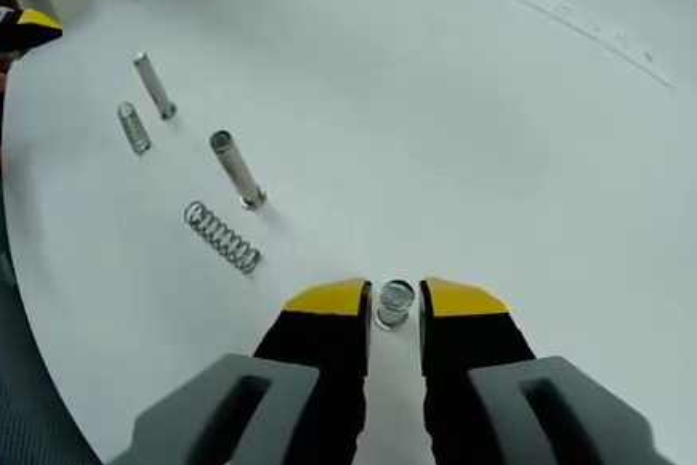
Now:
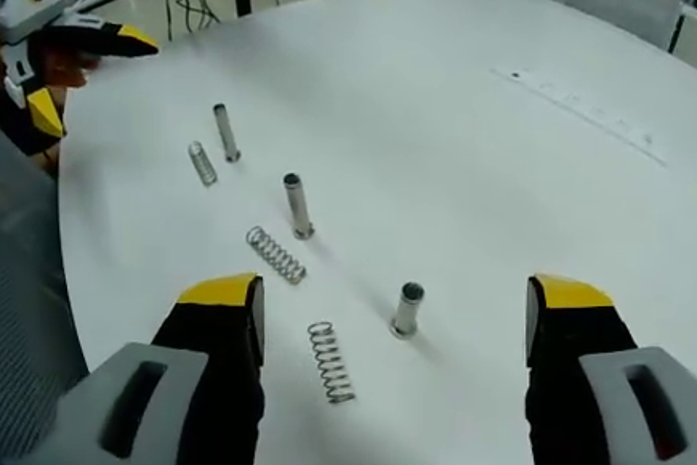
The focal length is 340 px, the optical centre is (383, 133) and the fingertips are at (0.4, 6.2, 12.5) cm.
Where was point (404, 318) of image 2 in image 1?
[389, 314]
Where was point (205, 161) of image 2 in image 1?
[137, 124]
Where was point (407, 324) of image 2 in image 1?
[394, 318]
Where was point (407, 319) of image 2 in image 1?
[393, 315]
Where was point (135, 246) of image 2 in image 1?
[74, 246]
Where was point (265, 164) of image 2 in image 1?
[205, 116]
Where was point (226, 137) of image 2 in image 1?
[155, 91]
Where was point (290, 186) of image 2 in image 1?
[220, 149]
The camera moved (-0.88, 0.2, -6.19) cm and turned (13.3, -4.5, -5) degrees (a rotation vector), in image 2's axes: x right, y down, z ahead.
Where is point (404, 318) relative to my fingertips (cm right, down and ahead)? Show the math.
In image 1: (389, 314)
Lens distortion: large, but it mostly cancels out here
Without the rotation = (389, 314) rotated by (-13.3, 4.5, 5) degrees = (397, 434)
Parallax in y = 434 - 318 = 116 px
Pixels from centre = 434 - 133 = 301 px
Depth = (focal length × move down - pixels from centre × move ahead) / parallax = (340 × 0.2 - 301 × (-6.19)) / 116 = (68 - (-1863.19)) / 116 = 1931.19 / 116 = 16.6 cm
Right of the camera ≈ 1.1 cm
Down from the camera ≈ 10.1 cm
From the fingertips = (right, down, depth) - fingertips = (1.1, 10.1, 16.6) - (0.4, 6.2, 12.5) = (0.7, 3.9, 4.1) cm
Between the fingers? no
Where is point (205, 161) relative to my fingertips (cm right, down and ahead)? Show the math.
In image 1: (137, 124)
Lens distortion: too large to triangulate
Depth ≈ 29.1 cm
Right of the camera ≈ -16.9 cm
Down from the camera ≈ 2.6 cm
From the fingertips = (right, down, depth) - fingertips = (-16.9, 2.6, 29.1) - (0.4, 6.2, 12.5) = (-17.3, -3.6, 16.6) cm
Between the fingers? no
